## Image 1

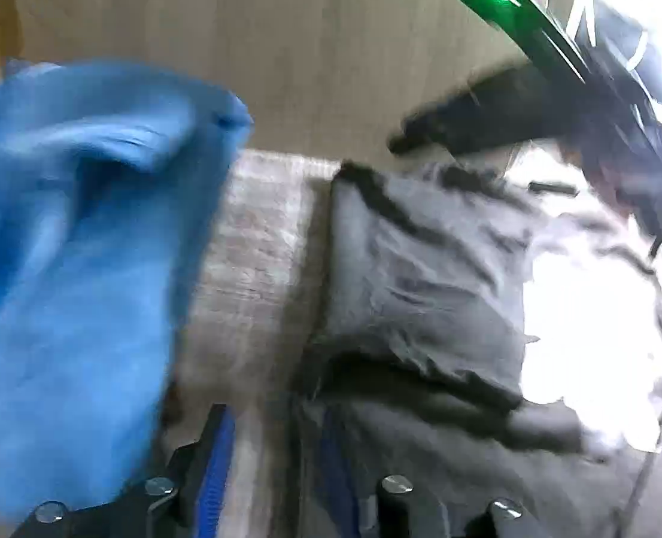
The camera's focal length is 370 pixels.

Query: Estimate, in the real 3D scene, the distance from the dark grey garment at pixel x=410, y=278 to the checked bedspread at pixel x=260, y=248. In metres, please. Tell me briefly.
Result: Around 0.104 m, point to point.
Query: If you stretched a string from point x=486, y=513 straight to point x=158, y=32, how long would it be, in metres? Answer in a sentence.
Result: It comes to 0.335 m.
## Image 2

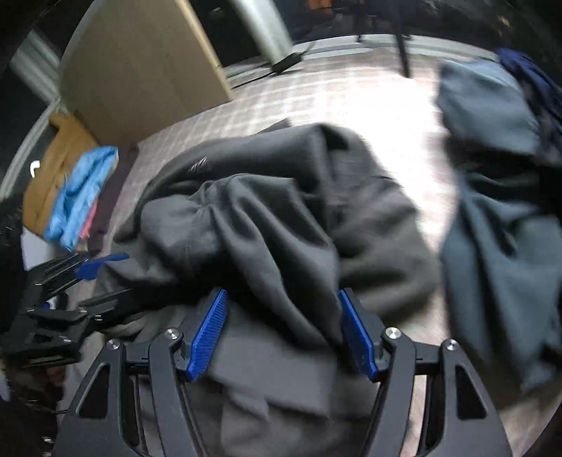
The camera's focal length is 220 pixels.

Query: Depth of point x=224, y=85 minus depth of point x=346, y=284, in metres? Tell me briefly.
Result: Around 0.204 m, I think.
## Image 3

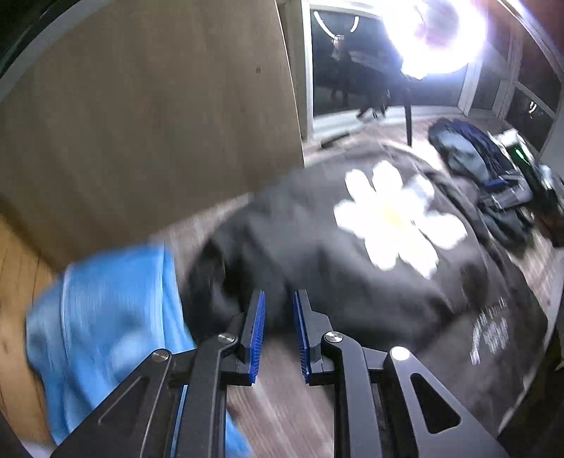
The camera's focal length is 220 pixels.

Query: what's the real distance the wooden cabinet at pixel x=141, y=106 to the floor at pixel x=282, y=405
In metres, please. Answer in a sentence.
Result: They're about 0.420 m apart.
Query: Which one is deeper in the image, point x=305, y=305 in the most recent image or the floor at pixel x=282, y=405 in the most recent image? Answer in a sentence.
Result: I think the floor at pixel x=282, y=405 in the most recent image.
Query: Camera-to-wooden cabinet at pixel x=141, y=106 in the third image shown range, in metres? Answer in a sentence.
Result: The depth is 0.205 m.
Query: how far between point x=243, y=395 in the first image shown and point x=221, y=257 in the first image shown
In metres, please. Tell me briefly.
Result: About 0.100 m.
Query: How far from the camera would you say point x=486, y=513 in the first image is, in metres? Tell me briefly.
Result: 0.065 m.
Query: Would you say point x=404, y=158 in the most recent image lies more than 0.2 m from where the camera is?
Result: Yes.
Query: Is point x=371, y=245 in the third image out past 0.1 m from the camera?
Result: Yes.
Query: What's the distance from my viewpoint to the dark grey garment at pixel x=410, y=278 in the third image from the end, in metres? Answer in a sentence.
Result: It's roughly 0.246 m from the lens.
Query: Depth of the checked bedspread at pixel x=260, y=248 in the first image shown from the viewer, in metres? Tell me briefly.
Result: Looks like 0.250 m.
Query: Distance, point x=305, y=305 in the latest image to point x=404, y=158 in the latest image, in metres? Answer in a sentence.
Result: The distance is about 0.462 m.
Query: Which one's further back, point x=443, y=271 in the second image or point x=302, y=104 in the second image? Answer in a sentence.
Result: Point x=302, y=104 in the second image is further away.
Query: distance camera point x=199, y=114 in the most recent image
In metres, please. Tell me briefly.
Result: 0.251 m, roughly.
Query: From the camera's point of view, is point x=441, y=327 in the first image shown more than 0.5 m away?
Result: No.
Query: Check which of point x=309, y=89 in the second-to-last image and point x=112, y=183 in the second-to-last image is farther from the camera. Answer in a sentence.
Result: That's point x=112, y=183 in the second-to-last image.
